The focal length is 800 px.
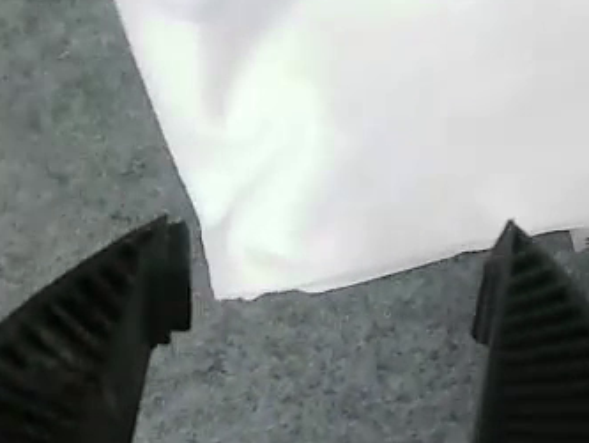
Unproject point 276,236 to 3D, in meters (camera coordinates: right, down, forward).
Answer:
(-0.005, 0.004, 0.211)

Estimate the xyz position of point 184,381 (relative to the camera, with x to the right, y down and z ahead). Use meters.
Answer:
(-0.033, 0.048, 0.248)

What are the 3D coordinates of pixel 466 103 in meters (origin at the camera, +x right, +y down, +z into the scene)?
(0.042, -0.029, 0.199)

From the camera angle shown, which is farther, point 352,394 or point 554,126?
point 352,394

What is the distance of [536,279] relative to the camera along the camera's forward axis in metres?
0.118

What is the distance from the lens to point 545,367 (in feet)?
0.333

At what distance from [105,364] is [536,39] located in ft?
0.454

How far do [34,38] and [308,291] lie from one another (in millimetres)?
104

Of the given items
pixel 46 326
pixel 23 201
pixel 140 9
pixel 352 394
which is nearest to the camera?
pixel 46 326

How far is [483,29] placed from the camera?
193 mm

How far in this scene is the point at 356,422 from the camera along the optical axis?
256mm

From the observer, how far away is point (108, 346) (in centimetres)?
10.3

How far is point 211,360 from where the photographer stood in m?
0.245

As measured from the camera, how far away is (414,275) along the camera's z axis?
0.773 feet

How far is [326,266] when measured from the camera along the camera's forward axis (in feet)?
0.698

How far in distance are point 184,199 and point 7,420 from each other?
13.6cm

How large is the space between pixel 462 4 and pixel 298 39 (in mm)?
40

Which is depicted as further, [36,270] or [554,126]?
[36,270]

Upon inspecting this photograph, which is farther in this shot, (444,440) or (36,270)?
(444,440)

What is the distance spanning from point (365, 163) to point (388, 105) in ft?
0.052

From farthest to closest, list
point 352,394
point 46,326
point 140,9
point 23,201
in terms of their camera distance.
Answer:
point 352,394 > point 23,201 > point 140,9 > point 46,326

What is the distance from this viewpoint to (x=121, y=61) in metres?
0.205

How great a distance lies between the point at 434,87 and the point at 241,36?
0.049 m
